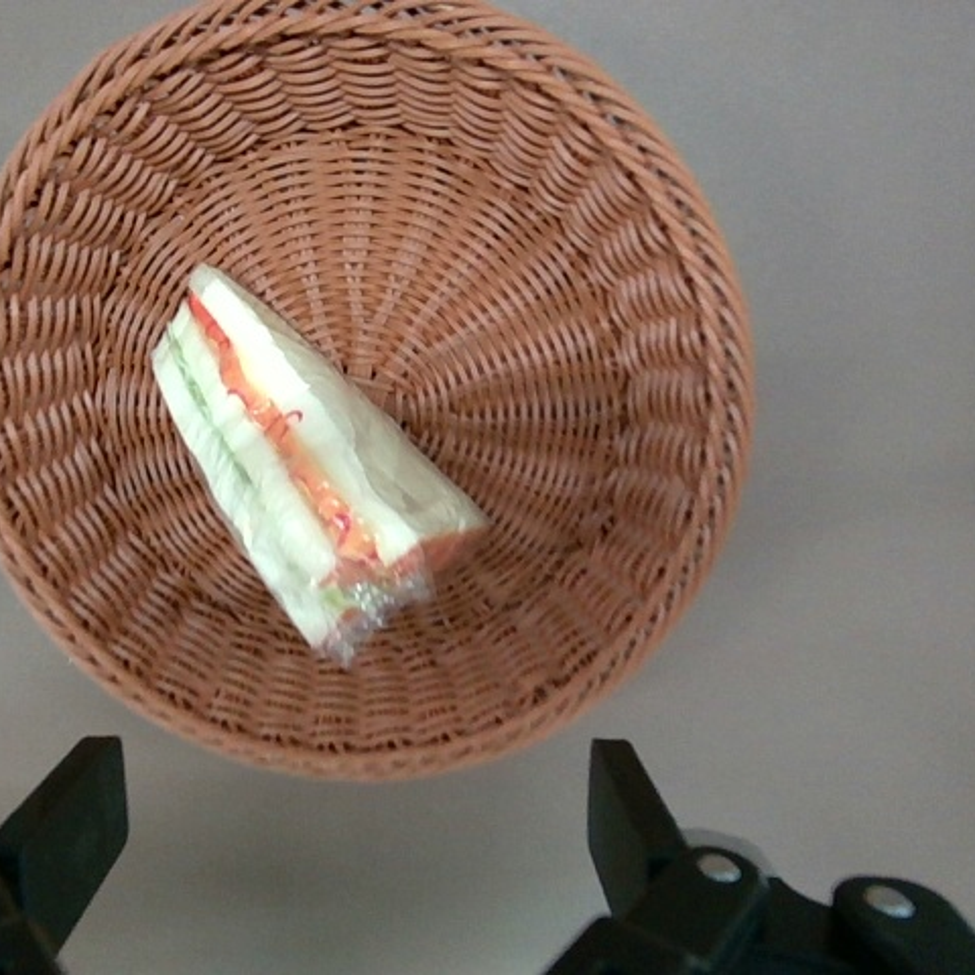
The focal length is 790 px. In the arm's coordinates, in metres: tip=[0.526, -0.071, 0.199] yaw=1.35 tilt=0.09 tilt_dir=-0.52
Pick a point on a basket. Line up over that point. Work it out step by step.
Basket: pixel (579, 305)
Going straight down, the gripper lands at: (384, 623)
Offset right in the image ≈ 0.072 m
Offset up in the image ≈ 0.088 m
Image right, in the arm's axes = (cos(yaw), sin(yaw)) = (cos(1.35), sin(1.35)) = (0.219, 0.976)
Image up, in the arm's axes = (-sin(yaw), cos(yaw)) = (-0.976, 0.219)
Move = offset right × image right + offset up × image up = 0.072 × (0.219, 0.976) + 0.088 × (-0.976, 0.219) = (-0.070, 0.090) m
Target = tip + move = (0.526, -0.071) + (-0.070, 0.090) = (0.456, 0.019) m
Length of the move = √((-0.070)² + 0.090²) = 0.114 m
Lined up already (within 0.02 m)? 0.114 ≥ 0.02, so no
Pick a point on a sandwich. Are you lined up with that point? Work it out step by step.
Sandwich: pixel (307, 476)
Going straight down, the gripper lands at: (384, 623)
Offset right in the image ≈ -0.024 m
Offset up in the image ≈ 0.039 m
Image right, in the arm's axes = (cos(yaw), sin(yaw)) = (cos(1.35), sin(1.35)) = (0.219, 0.976)
Image up, in the arm's axes = (-sin(yaw), cos(yaw)) = (-0.976, 0.219)
Move = offset right × image right + offset up × image up = -0.024 × (0.219, 0.976) + 0.039 × (-0.976, 0.219) = (-0.043, -0.015) m
Target = tip + move = (0.526, -0.071) + (-0.043, -0.015) = (0.483, -0.086) m
Length of the move = √((-0.043)² + (-0.015)²) = 0.046 m
Lined up (within 0.02 m)? 0.046 ≥ 0.02, so no
